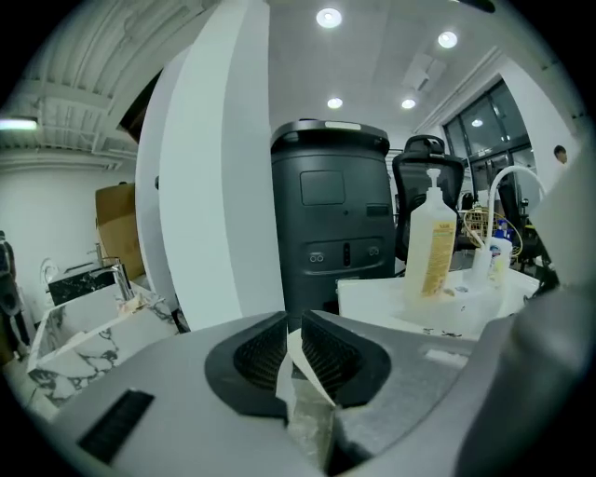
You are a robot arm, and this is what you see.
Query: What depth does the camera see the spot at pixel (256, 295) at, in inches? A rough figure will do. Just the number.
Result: 12
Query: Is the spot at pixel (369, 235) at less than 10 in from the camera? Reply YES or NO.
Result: NO
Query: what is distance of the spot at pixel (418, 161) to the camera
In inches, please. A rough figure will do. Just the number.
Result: 24
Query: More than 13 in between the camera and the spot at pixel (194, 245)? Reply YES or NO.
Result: NO
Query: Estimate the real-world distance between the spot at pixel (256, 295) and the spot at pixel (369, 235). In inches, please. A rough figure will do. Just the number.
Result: 18
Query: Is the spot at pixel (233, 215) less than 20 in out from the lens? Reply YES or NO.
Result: YES
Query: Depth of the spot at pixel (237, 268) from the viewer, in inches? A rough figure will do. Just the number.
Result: 9
